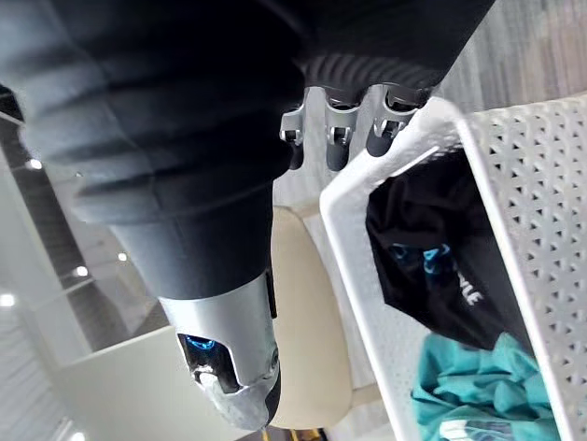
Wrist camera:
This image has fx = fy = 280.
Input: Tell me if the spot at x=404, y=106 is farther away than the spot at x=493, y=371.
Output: No.
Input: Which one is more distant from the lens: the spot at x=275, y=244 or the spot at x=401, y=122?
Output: The spot at x=275, y=244.
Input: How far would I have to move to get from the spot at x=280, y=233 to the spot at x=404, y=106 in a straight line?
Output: 348 mm.
